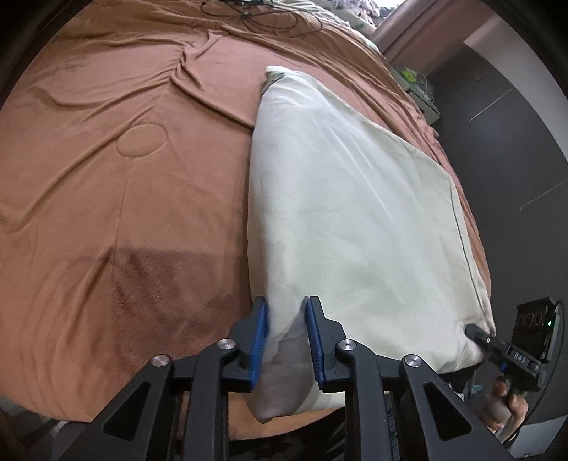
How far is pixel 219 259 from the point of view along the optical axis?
6.34 inches

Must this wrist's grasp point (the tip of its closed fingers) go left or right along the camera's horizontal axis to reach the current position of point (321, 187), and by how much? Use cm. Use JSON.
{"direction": "right", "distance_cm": 2.8}

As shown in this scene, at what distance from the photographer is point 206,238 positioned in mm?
162

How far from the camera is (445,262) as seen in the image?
0.24 meters

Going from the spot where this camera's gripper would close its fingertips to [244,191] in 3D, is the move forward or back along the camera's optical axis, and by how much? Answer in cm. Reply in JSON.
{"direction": "forward", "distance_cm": 6.2}

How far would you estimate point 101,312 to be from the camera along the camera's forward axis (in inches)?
4.32

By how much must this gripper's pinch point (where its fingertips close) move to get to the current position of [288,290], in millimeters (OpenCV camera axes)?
(2, -11, -16)

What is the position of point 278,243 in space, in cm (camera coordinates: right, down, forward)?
(-0.4, -0.2, 12.5)

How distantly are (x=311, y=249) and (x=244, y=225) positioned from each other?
0.07 metres

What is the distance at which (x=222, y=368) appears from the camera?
6.7cm

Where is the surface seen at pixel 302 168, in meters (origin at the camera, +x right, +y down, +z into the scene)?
(0.013, -0.059, 0.159)

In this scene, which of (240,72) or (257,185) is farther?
(240,72)

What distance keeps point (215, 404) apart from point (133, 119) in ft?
0.86

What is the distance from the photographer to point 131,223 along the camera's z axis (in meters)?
0.14

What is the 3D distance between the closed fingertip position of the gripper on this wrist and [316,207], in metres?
0.07

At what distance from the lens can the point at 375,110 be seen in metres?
0.41

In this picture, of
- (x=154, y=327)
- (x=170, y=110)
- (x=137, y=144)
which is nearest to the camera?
(x=154, y=327)

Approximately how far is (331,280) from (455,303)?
212mm

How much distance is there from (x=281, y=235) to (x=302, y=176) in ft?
0.18

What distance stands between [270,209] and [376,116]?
17.11 inches

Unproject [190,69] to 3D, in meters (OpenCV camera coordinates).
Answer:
(-0.144, -0.269, 0.230)

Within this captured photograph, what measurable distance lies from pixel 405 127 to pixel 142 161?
1.852ft

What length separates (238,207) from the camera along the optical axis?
0.18 metres

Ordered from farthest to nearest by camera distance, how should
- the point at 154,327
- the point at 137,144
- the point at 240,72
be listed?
the point at 240,72 > the point at 137,144 > the point at 154,327

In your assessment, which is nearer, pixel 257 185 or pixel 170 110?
pixel 257 185

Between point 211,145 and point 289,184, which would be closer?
point 289,184

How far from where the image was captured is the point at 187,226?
159 mm
